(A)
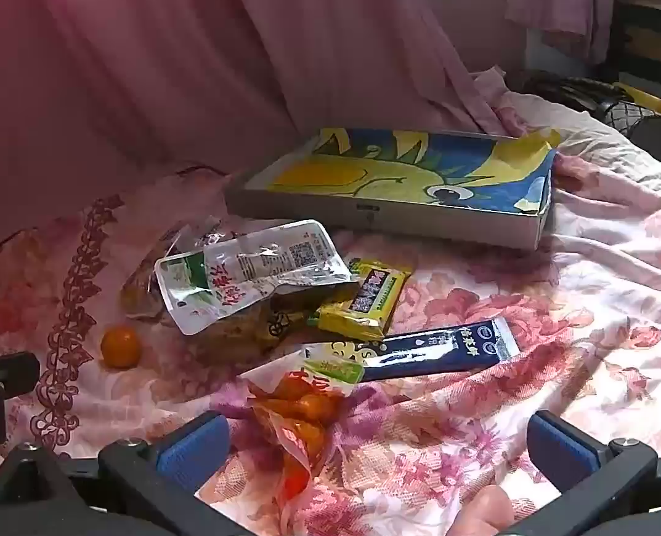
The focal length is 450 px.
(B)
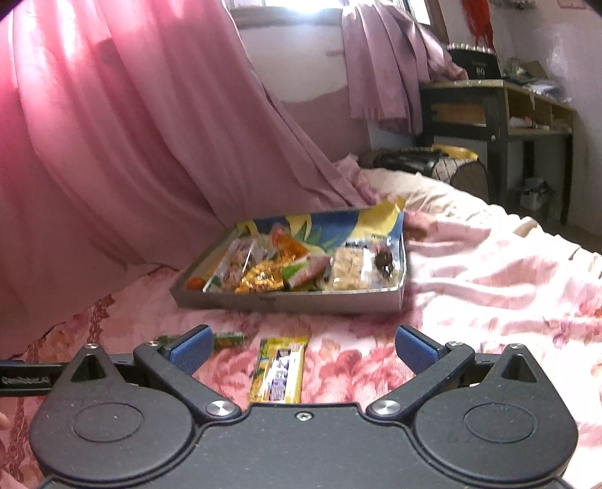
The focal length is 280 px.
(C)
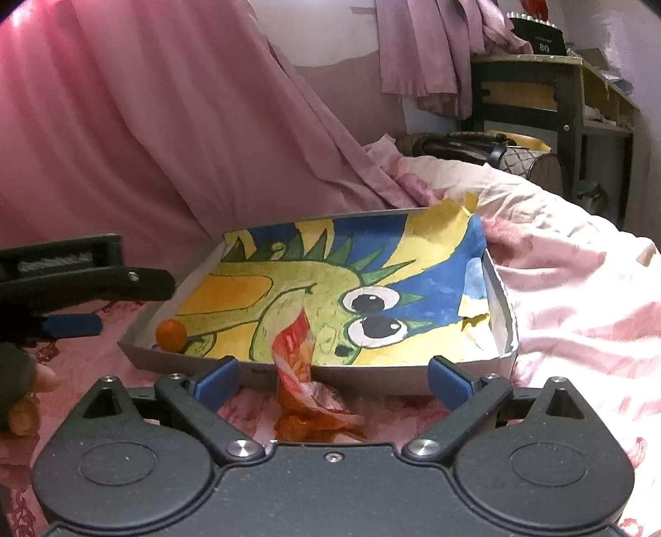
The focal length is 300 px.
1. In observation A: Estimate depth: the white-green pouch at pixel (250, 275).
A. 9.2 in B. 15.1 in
B. 15.1 in
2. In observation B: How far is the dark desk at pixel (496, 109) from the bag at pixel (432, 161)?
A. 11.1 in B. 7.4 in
A. 11.1 in
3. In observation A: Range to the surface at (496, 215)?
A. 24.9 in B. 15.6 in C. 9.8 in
B. 15.6 in
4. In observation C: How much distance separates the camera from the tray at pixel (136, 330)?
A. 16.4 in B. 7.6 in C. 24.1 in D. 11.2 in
D. 11.2 in
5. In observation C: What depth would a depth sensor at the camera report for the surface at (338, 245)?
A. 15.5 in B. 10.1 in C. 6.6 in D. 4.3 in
A. 15.5 in
